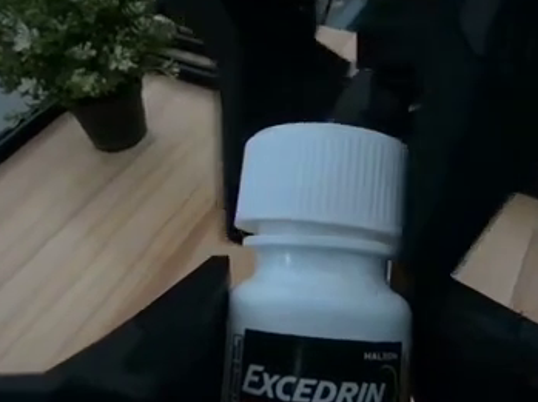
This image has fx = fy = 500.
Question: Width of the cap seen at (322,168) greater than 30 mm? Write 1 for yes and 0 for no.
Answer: 0

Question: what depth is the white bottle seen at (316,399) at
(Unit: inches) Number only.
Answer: 3.1

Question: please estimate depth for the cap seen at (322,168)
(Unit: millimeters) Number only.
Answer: 88

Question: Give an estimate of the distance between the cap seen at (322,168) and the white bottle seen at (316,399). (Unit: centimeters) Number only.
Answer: 3.8

